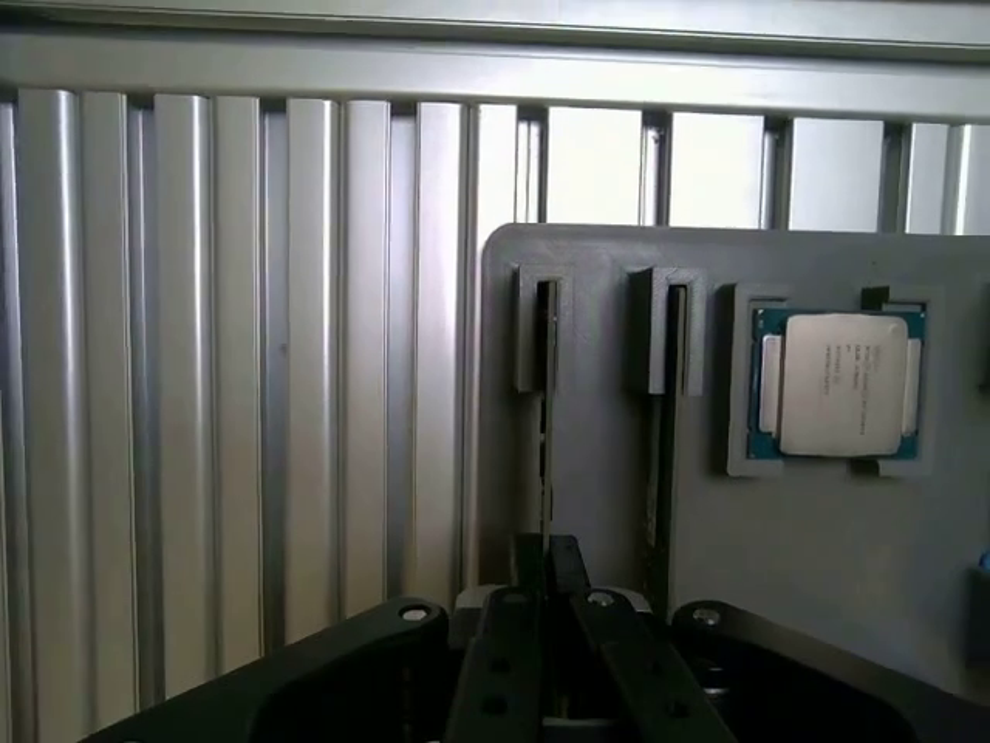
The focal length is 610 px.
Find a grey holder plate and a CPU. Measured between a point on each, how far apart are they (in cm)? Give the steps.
Grey holder plate: pixel (806, 588), depth ≈ 19.6 cm
CPU: pixel (836, 383), depth ≈ 17.9 cm
Difference in the image plane ≈ 6.7 cm
Depth difference = 19.6 − 17.9 = 1.7 cm
Total distance = √(difference in the image plane² + depth difference²) = √(6.7² + 1.7²) = 6.9 cm
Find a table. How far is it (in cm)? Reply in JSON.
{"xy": [232, 389], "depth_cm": 19.2}
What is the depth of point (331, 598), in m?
0.197
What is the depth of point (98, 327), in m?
0.190
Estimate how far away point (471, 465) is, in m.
0.195
